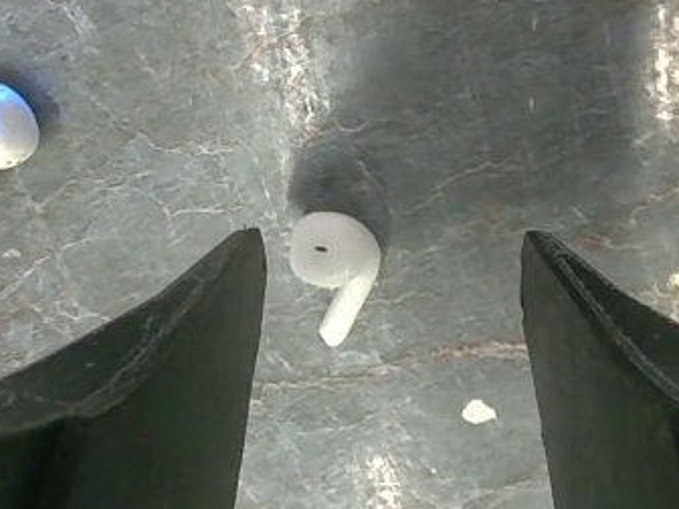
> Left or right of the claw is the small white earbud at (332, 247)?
Left
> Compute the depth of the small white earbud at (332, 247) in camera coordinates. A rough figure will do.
~0.16 meters
